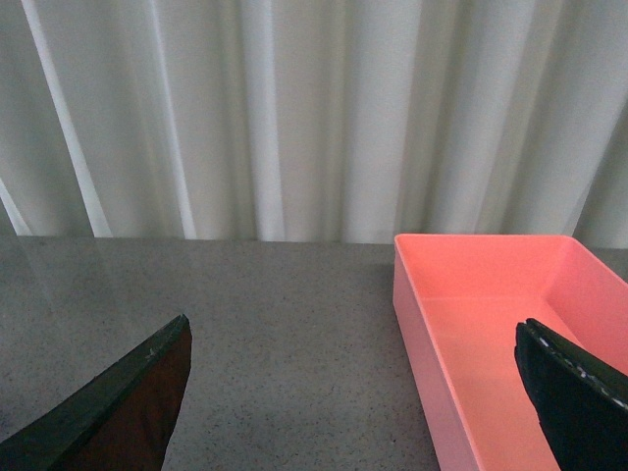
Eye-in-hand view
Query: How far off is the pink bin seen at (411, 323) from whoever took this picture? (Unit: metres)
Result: 0.435 metres
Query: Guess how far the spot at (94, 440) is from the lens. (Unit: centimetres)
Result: 6.5 centimetres
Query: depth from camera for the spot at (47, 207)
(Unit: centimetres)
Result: 70.5 centimetres
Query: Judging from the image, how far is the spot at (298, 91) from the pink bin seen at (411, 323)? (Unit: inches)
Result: 14.4 inches
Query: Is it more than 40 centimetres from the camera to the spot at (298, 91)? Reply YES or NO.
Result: YES
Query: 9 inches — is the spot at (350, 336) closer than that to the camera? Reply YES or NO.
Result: NO
